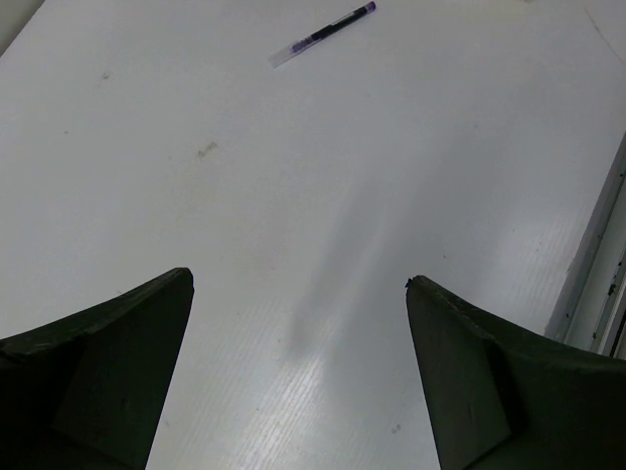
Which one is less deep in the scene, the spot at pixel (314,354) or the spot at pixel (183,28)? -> spot at pixel (314,354)
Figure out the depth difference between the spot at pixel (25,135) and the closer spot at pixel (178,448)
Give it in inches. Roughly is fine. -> 4
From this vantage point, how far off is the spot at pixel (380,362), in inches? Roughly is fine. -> 14
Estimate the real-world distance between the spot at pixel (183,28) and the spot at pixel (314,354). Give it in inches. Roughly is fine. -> 16
